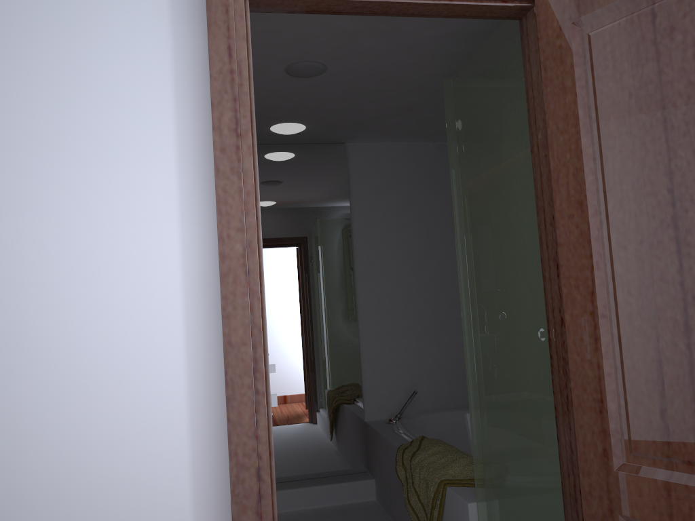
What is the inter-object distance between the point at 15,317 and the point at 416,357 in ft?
10.3

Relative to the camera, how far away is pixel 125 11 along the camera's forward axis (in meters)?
1.29

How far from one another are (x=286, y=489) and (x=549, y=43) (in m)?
3.09

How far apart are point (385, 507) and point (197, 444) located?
258 centimetres

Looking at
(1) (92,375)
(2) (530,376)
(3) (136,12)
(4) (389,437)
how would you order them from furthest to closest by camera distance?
1. (4) (389,437)
2. (2) (530,376)
3. (3) (136,12)
4. (1) (92,375)

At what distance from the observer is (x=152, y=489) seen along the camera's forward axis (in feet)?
3.99

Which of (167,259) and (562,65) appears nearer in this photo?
(167,259)

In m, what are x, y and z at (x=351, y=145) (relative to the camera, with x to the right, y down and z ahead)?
(0.03, -0.79, 4.12)

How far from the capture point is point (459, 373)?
4.12m

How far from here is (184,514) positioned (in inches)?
48.2

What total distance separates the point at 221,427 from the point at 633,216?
0.95 meters

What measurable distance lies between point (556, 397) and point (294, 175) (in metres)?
2.79

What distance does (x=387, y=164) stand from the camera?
4.16 meters

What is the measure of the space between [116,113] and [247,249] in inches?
15.8

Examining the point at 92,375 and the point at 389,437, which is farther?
the point at 389,437

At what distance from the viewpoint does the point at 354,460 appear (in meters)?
3.91

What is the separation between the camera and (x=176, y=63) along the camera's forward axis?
130cm

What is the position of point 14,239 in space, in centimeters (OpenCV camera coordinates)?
(-67, -4, 121)

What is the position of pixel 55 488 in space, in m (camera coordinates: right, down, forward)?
(-0.57, 0.45, 1.18)

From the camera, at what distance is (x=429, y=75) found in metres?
2.98

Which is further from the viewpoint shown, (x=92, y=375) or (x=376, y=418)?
(x=376, y=418)

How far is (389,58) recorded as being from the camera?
2743 millimetres

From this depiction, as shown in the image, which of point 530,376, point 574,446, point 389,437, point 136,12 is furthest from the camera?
point 389,437
